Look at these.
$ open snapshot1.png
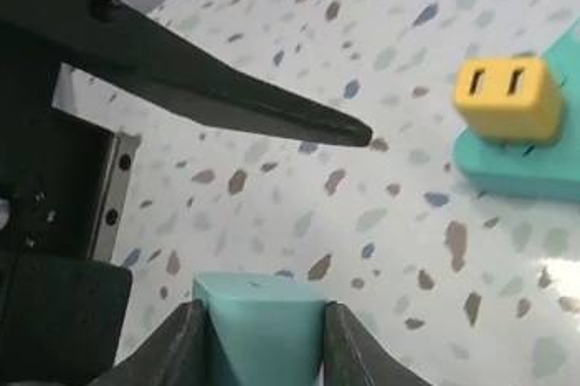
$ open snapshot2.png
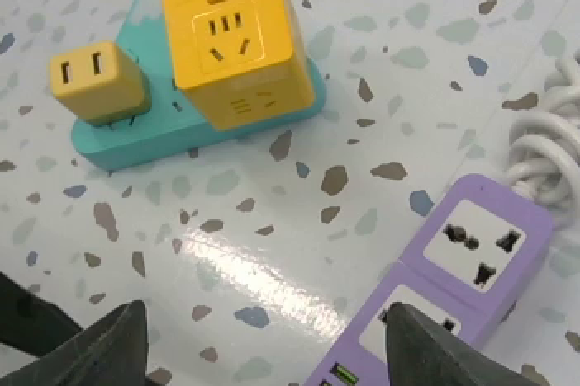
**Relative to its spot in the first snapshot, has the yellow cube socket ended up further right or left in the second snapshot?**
left

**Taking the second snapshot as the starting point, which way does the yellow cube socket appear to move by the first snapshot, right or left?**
right

